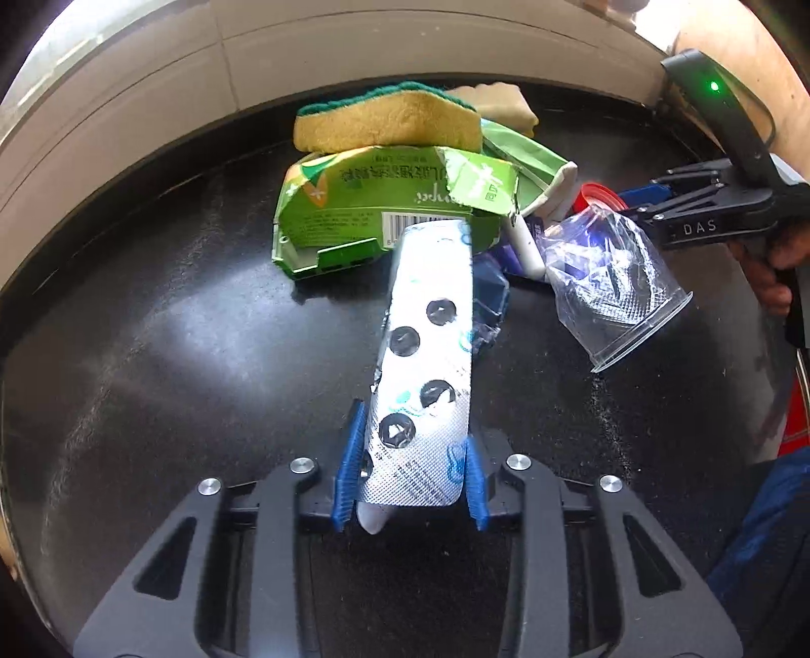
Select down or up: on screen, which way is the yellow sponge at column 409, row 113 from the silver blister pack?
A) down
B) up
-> B
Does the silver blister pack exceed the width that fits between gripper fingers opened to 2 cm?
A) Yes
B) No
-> A
